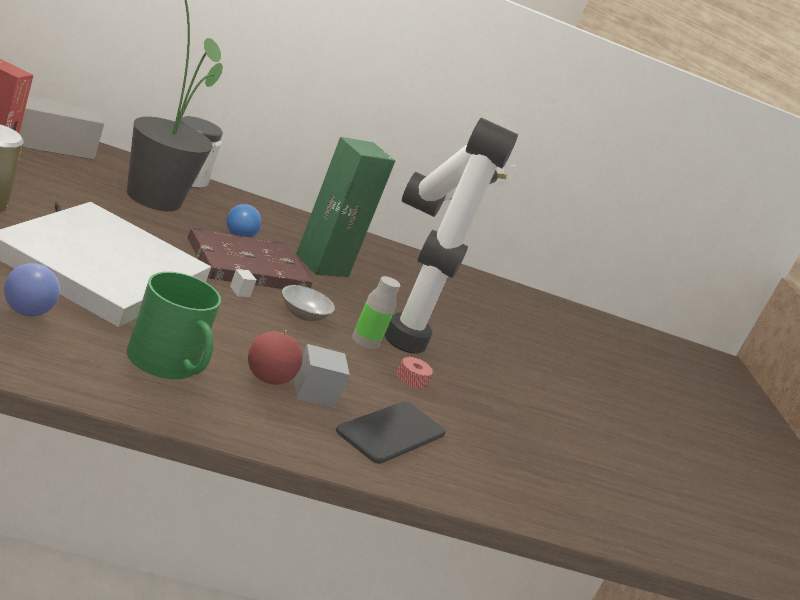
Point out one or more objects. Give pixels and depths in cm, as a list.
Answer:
- mug [174, 328]: 123.2 cm

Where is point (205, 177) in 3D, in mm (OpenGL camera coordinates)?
(-340, 214, -1824)

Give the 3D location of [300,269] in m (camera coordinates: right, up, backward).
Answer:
(-0.157, 0.048, -1.644)

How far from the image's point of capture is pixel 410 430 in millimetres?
1357

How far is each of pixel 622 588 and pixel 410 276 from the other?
93.7cm

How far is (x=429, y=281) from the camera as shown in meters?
1.54

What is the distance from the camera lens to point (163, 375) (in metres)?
1.26

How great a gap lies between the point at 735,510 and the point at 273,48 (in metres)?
1.08

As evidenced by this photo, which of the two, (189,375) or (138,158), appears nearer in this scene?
(189,375)

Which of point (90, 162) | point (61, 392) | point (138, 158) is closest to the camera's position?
point (61, 392)

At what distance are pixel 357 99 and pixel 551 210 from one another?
0.43 meters

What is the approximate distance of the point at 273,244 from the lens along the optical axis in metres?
1.69

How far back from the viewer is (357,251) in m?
1.72

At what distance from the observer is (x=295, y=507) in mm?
2267

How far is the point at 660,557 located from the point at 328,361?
491 millimetres

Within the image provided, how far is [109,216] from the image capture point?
153.1cm

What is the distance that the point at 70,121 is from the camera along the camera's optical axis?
1.72 metres

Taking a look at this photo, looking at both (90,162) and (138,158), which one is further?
(90,162)
